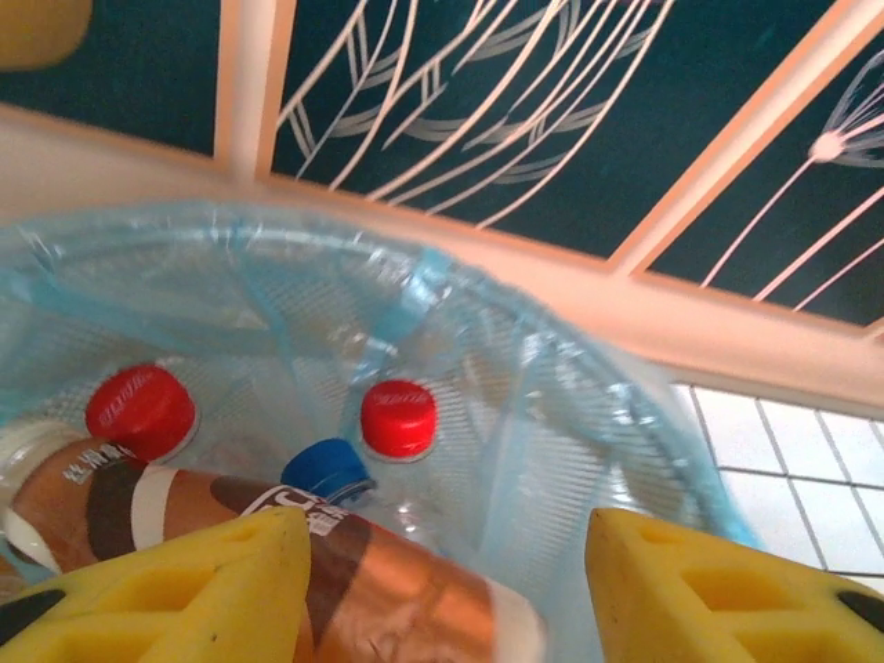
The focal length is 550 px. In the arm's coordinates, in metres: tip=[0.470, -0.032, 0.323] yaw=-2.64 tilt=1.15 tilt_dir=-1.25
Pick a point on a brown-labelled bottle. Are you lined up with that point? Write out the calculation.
Brown-labelled bottle: pixel (387, 580)
Spot straight below the gripper: (388, 579)
Offset right in the image ~ 0.000 m
Offset up in the image ~ 0.000 m
Image right, in the arm's axes = (cos(yaw), sin(yaw)) = (cos(-2.64), sin(-2.64)) = (-0.877, -0.481)
Image up, in the arm's axes = (-sin(yaw), cos(yaw)) = (0.481, -0.877)
Move = offset right * image right + offset up * image up = 0.000 * (-0.877, -0.481) + 0.000 * (0.481, -0.877) = (0.000, 0.000) m
New position = tip + move = (0.470, -0.032) + (0.000, 0.000) = (0.470, -0.032) m
Distance to move = sqrt(0.000**2 + 0.000**2) = 0.000 m
Lined up (within 0.02 m)? 0.000 < 0.02, so yes
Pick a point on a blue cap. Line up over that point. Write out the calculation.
Blue cap: pixel (328, 471)
Spot straight below the gripper: (388, 579)
Offset right in the image ~ -0.006 m
Offset up in the image ~ 0.050 m
Image right, in the arm's axes = (cos(yaw), sin(yaw)) = (cos(-2.64), sin(-2.64)) = (-0.877, -0.481)
Image up, in the arm's axes = (-sin(yaw), cos(yaw)) = (0.481, -0.877)
Move = offset right * image right + offset up * image up = -0.006 * (-0.877, -0.481) + 0.050 * (0.481, -0.877) = (0.029, -0.041) m
New position = tip + move = (0.470, -0.032) + (0.029, -0.041) = (0.499, -0.073) m
Distance to move = sqrt(0.029**2 + (-0.041)**2) = 0.050 m
Lined up before the move (within 0.02 m)? 0.050 >= 0.02, so no
